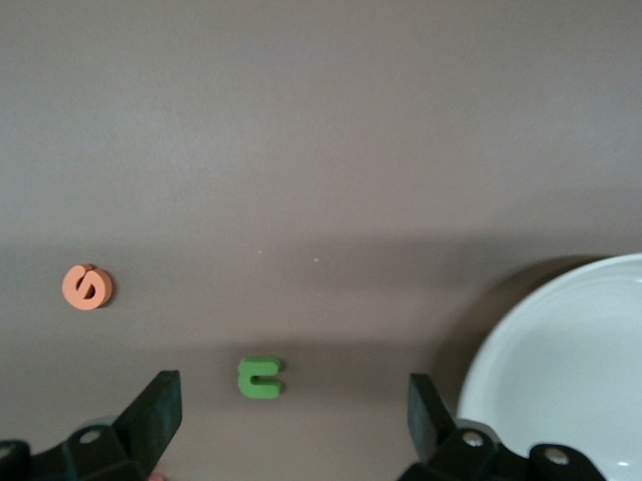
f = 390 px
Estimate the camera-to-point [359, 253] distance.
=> about 9.0 inches
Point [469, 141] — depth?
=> about 8.7 inches
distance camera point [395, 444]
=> about 9.5 inches
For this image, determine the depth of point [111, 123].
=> about 8.7 inches
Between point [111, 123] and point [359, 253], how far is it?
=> about 6.4 inches
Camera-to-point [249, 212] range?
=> about 8.9 inches
